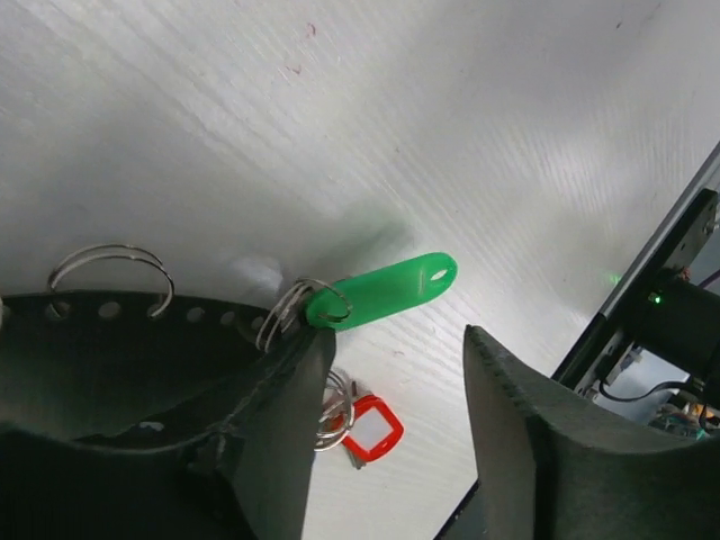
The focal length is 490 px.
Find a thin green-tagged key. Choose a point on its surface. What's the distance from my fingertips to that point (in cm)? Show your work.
Where the fingertips would meet: at (391, 334), depth ~ 14.9 cm
Thin green-tagged key: at (392, 289), depth ~ 14.1 cm
Forward = object depth - fingertip depth = 14.1 - 14.9 = -0.8 cm
Right of the fingertips ~ 0.0 cm
Down from the fingertips ~ -1.4 cm
Straight-line distance = sqrt(forward**2 + right**2 + down**2) = sqrt((-0.8)**2 + 0.0**2 + (-1.4)**2) = 1.6 cm
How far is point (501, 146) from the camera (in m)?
0.175
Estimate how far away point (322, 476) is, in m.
0.195
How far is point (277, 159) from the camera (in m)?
0.119
